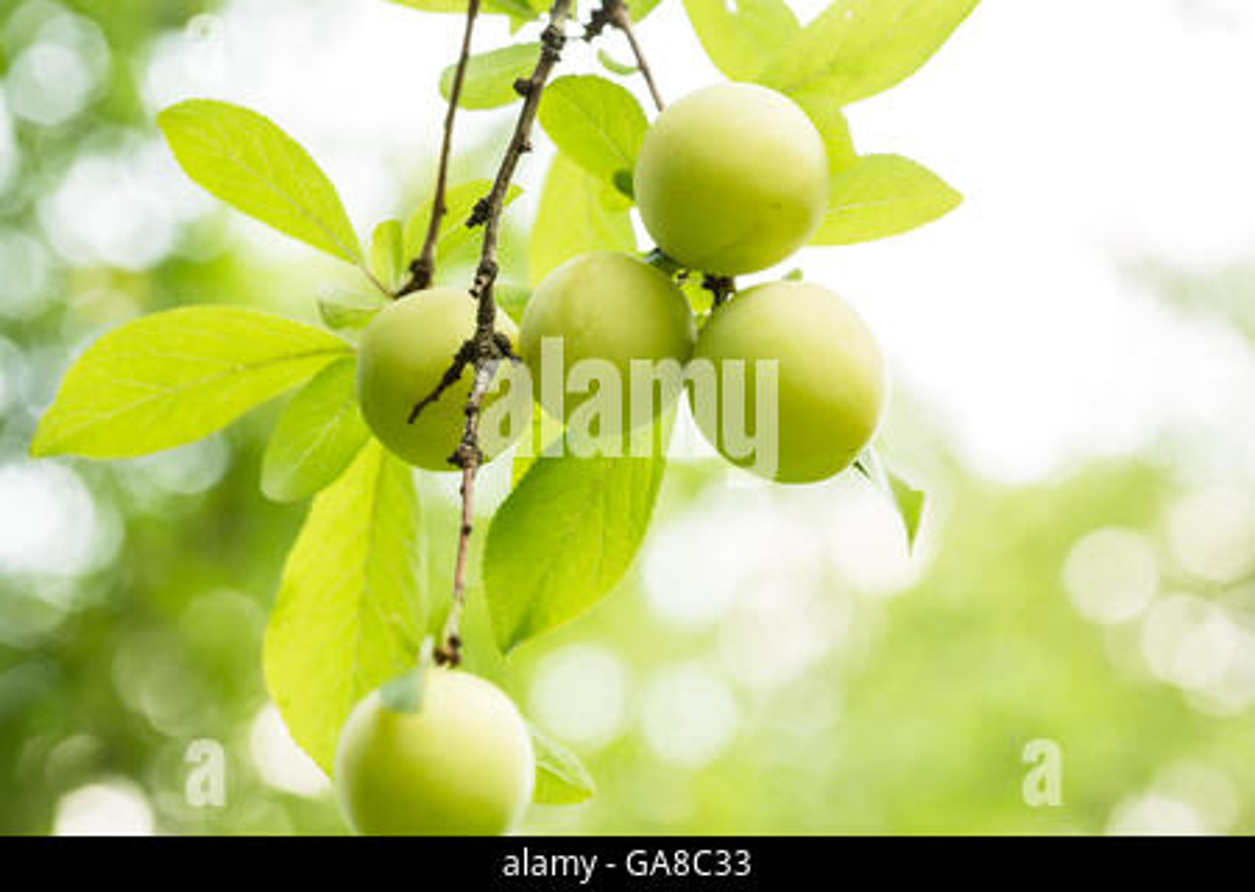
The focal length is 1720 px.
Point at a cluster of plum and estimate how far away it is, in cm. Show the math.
Pixel: (617, 313)
Edge pixels: (355, 826), (801, 112)
Apparent span = √((801 - 355)² + (826 - 112)²) = 842 px
Real span ≈ 13.7 cm
Distance from the camera = focal length · real span / apparent span = 1720 · 13.7 / 842 = 28.0 cm
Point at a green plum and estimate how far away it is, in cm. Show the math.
Pixel: (801, 383)
Edge pixels: (746, 291), (832, 475)
Apparent span = √((832 - 746)² + (475 - 291)²) = 203 px
Real span ≈ 3.3 cm
Distance from the camera = focal length · real span / apparent span = 1720 · 3.3 / 203 = 28.0 cm
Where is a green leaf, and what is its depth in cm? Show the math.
Pixel: (347, 600)
Edge pixels: (305, 751), (389, 452)
Apparent span = √((389 - 305)² + (751 - 452)²) = 311 px
Real span ≈ 6.2 cm
Distance from the camera = focal length · real span / apparent span = 1720 · 6.2 / 311 = 34.3 cm
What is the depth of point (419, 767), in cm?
23.4
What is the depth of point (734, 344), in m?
0.277
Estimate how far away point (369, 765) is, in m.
0.234
